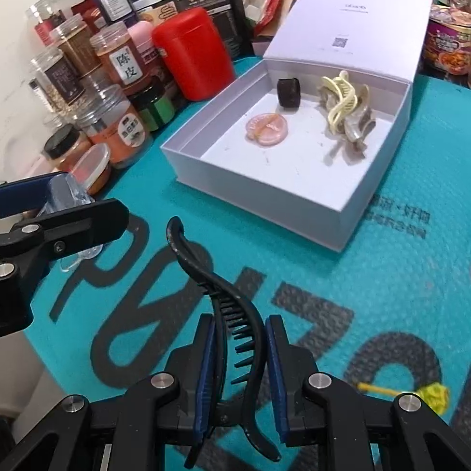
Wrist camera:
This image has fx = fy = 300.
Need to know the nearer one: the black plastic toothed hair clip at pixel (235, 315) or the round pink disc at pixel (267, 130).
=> The black plastic toothed hair clip is closest.
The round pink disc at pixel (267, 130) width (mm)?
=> I'd put it at 51 mm.
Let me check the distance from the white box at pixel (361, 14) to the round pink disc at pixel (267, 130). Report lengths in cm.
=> 24.2 cm
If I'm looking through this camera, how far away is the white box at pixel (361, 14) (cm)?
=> About 30.9 cm from the camera.
